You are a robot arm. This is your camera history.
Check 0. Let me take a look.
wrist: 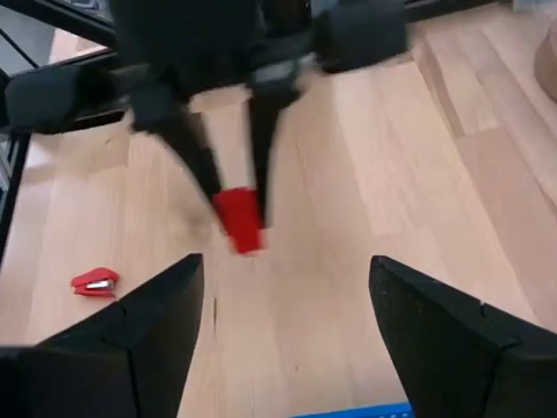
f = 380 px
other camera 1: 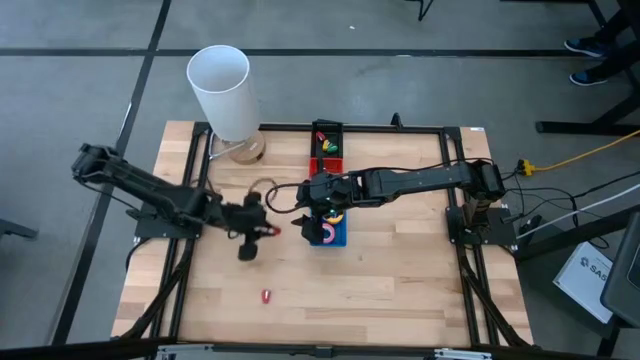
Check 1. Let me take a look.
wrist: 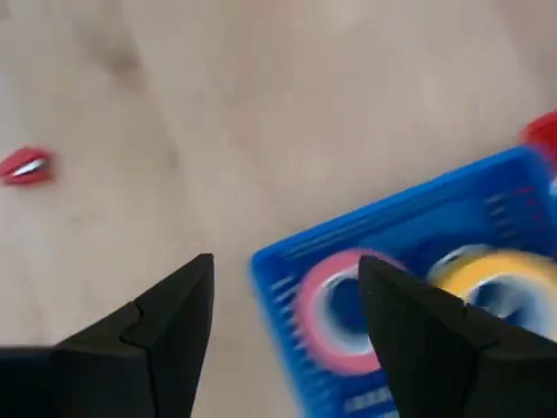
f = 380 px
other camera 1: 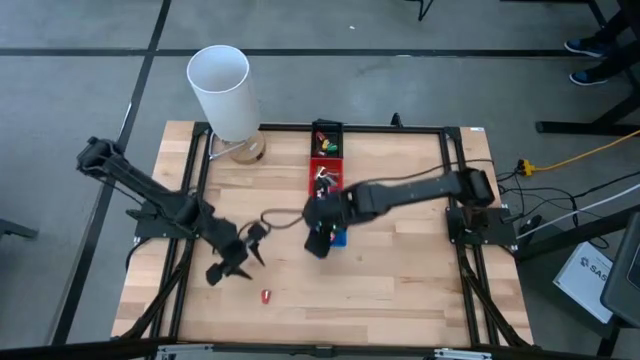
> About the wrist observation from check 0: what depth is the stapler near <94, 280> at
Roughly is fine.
13 inches.
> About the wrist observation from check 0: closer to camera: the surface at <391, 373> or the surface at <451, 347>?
The surface at <451, 347>.
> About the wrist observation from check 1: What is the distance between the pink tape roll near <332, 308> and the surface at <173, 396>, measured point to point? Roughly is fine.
6 inches.
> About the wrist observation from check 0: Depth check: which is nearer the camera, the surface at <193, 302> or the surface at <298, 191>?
The surface at <193, 302>.
